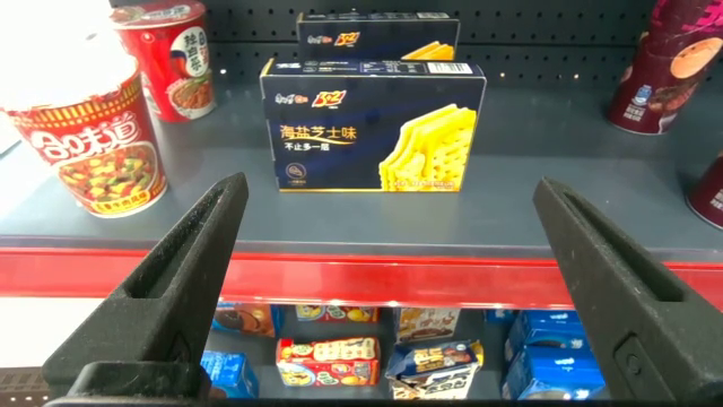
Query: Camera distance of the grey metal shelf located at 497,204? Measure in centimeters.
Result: 30.5
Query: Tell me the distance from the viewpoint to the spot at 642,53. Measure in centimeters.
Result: 37.2
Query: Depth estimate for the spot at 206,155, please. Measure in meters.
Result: 0.363
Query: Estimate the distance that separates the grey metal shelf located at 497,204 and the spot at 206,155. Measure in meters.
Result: 0.277
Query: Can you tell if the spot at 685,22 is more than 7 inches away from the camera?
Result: yes
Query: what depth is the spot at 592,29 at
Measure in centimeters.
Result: 46.9
